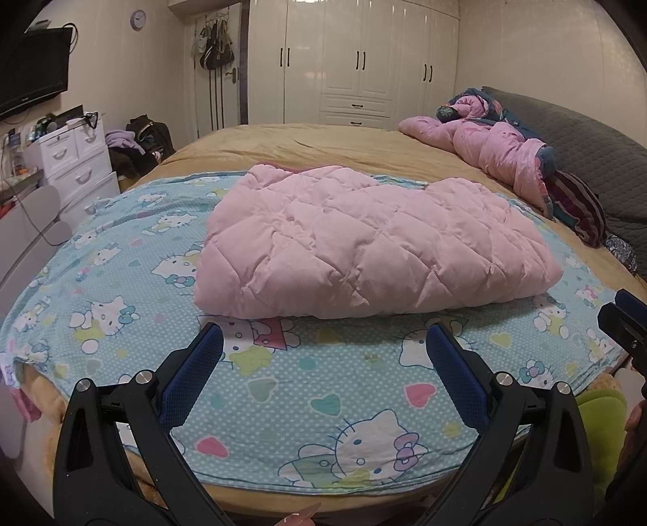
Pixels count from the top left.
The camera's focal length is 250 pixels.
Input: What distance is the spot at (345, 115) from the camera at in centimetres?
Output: 241.5
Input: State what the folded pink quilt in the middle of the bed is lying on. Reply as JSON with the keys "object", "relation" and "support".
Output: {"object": "folded pink quilt", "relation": "on", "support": "light blue cartoon-cat sheet"}
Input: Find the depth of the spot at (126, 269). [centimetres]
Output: 32.9
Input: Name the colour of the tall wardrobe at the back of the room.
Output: White
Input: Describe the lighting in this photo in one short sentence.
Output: The room is evenly lit with soft indoor light, and the bed is clearly visible.
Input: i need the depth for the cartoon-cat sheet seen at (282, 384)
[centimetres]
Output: 22.7
